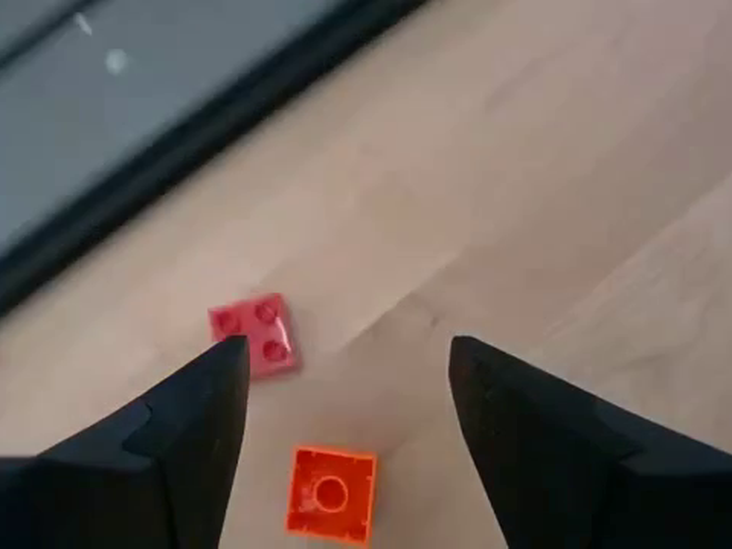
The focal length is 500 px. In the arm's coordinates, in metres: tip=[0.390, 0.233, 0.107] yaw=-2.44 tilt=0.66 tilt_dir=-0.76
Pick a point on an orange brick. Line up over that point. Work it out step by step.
Orange brick: at (330, 491)
Spot straight below the gripper: (348, 398)
Error right in the picture ≈ -0.008 m
Error up in the picture ≈ -0.036 m
Picture right, in the arm's axes = (cos(yaw), sin(yaw)) = (cos(-2.44), sin(-2.44)) = (-0.764, -0.645)
Picture up, in the arm's axes = (-sin(yaw), cos(yaw)) = (0.645, -0.764)
Move = error right × picture right + error up × picture up = -0.008 × (-0.764, -0.645) + (-0.036) × (0.645, -0.764) = (-0.017, 0.033) m
Target = tip + move = (0.390, 0.233) + (-0.017, 0.033) = (0.373, 0.266) m
Distance to move = √((-0.017)² + 0.033²) = 0.037 m
Lined up to begin with (within 0.02 m)? 0.037 ≥ 0.02, so no
